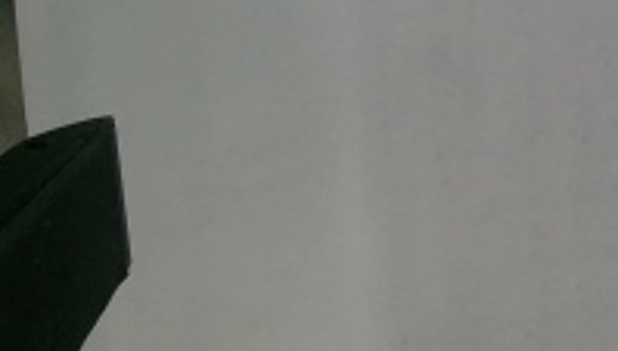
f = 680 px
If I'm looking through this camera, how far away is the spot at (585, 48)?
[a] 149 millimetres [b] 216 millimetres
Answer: [b]
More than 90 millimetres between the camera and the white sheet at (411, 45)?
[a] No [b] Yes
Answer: [b]
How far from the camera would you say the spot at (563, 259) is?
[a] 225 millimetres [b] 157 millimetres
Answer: [a]
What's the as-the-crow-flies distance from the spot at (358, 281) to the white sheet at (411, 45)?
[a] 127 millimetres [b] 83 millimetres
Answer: [b]
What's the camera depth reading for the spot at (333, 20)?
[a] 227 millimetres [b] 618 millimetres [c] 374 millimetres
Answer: [a]
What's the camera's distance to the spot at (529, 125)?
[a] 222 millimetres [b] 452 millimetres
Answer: [a]
